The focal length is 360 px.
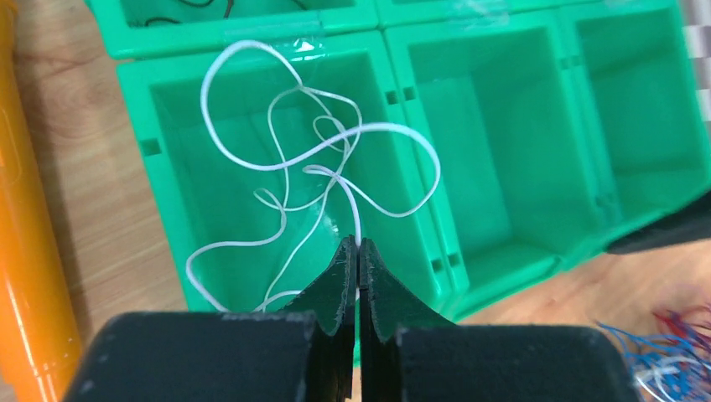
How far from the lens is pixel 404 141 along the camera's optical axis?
0.599 feet

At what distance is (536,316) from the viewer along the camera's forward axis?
0.306 m

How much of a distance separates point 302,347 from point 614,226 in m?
0.257

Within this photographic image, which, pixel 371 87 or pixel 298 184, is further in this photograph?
pixel 298 184

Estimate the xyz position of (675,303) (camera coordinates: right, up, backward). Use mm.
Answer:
(319, -101, -365)

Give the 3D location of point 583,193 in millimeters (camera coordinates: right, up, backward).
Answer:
(139, 7, -226)

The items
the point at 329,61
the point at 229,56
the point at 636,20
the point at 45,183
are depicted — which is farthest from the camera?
the point at 636,20

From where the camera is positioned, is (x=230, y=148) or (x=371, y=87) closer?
(x=371, y=87)

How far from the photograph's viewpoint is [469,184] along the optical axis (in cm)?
28.5

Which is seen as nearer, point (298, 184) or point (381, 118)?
point (381, 118)

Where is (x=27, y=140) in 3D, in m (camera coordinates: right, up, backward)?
(-0.167, 0.032, -0.179)

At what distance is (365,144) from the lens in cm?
20.7

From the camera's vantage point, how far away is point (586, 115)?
0.225 meters

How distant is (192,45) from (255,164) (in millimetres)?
91

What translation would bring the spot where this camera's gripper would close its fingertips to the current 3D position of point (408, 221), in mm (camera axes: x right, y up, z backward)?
(26, 9, -38)

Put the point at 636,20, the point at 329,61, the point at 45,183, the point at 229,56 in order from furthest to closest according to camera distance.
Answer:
1. the point at 636,20
2. the point at 45,183
3. the point at 329,61
4. the point at 229,56

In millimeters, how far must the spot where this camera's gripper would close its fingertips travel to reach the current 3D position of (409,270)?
59

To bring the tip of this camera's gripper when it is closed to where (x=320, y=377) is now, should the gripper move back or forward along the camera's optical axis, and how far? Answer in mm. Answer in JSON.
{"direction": "back", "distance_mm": 110}

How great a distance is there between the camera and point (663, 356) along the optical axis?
0.336 meters

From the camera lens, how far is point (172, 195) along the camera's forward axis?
5.80 inches

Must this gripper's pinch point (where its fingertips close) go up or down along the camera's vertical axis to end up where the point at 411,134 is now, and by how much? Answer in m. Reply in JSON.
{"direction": "up", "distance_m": 0.053}

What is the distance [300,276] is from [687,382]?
0.334 metres

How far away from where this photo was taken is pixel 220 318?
0.034m

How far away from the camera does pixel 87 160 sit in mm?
205

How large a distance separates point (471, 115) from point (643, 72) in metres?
0.139

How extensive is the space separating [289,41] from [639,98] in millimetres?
286

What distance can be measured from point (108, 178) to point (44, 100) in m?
0.053
